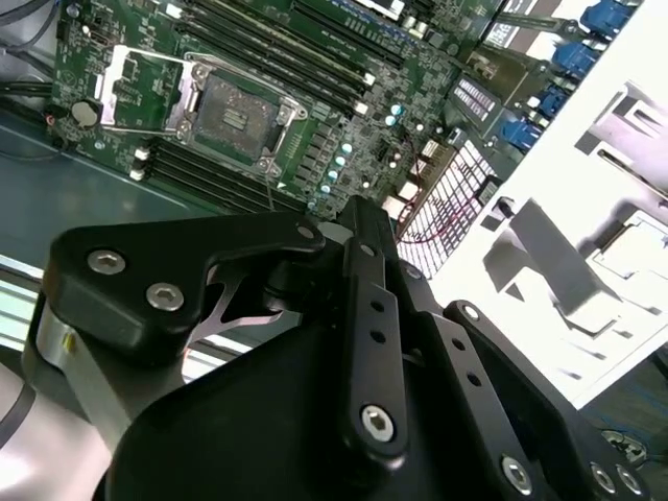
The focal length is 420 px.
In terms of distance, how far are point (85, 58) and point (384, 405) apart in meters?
0.366

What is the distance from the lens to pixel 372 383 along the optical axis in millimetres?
69

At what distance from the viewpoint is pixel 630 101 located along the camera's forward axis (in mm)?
314

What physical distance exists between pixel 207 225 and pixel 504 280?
0.353m

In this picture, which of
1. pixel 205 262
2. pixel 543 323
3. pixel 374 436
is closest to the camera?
pixel 374 436

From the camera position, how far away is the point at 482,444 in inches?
2.61

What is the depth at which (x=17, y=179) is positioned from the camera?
1.002ft

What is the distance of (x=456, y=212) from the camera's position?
25.2cm

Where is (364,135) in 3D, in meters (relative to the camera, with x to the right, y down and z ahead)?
(0.027, -0.093, 0.341)

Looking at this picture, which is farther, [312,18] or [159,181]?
[159,181]

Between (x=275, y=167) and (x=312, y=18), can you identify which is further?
(x=275, y=167)

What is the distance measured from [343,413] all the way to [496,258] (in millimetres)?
386

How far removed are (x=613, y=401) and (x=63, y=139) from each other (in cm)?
214.1

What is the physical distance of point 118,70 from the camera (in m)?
0.275

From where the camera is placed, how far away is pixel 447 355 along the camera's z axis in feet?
0.283

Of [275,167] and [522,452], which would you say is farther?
[275,167]

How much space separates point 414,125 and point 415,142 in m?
0.015

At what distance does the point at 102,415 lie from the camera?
6.8 cm

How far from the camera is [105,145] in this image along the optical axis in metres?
0.355

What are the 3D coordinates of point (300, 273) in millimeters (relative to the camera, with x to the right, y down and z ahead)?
(-8, 7, 107)

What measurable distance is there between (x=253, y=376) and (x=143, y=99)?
33.0 centimetres

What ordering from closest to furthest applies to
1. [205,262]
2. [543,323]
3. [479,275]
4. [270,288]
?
[205,262] < [270,288] < [479,275] < [543,323]

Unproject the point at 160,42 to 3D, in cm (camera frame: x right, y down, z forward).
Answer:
(-13.0, -15.6, 31.0)
